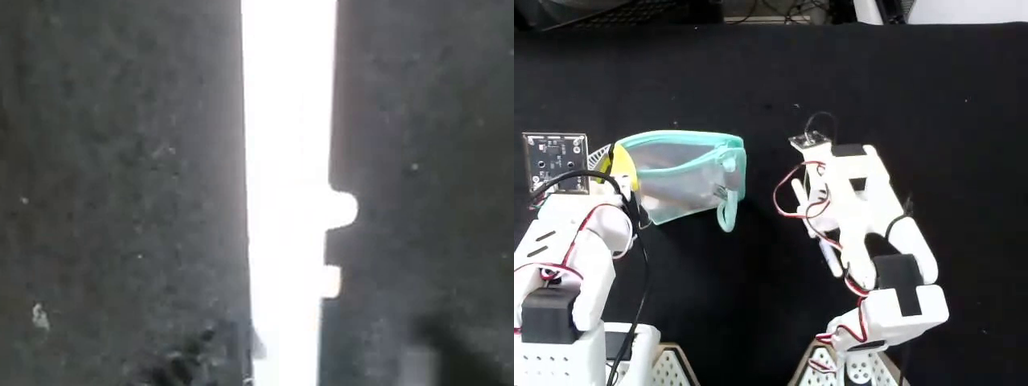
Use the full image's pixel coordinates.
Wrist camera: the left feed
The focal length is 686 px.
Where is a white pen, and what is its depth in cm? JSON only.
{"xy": [287, 121], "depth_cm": 10.9}
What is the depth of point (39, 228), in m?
0.127
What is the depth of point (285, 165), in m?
0.114
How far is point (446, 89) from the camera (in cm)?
10.5
